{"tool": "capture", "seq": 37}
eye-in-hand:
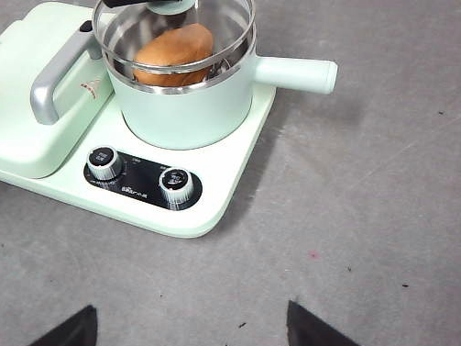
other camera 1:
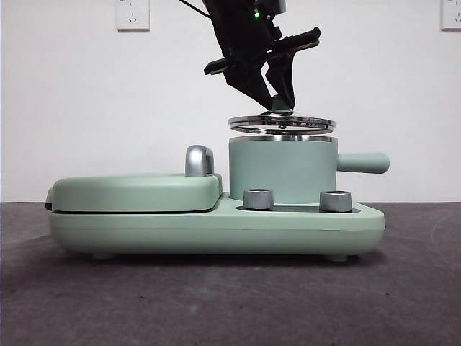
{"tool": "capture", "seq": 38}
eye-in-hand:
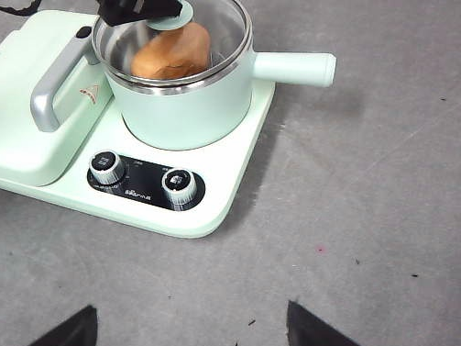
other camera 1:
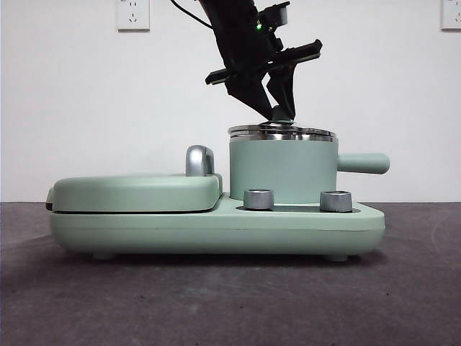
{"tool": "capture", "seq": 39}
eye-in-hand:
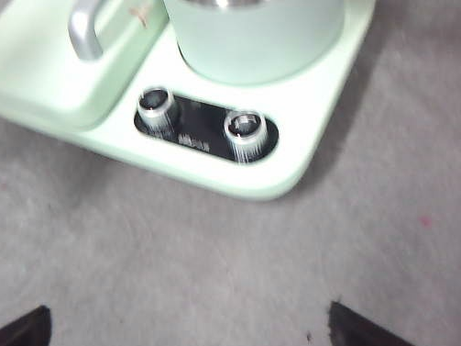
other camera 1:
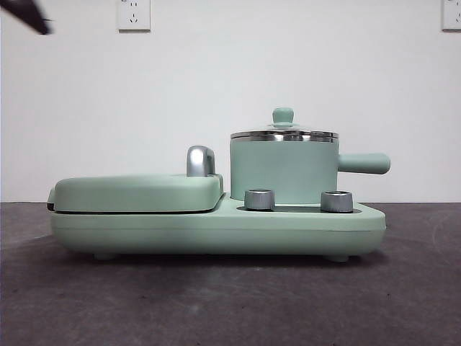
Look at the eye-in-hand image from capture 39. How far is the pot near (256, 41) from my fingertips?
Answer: Roughly 25.9 cm.
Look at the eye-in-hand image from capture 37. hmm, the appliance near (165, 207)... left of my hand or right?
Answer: I'm going with left.
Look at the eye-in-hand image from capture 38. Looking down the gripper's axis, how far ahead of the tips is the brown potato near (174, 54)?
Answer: Roughly 34.0 cm ahead of the tips.
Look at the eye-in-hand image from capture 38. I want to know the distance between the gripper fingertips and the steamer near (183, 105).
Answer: About 30.4 cm from the steamer near (183, 105).
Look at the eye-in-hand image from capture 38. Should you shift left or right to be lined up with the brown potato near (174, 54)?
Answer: It's left for the brown potato near (174, 54).
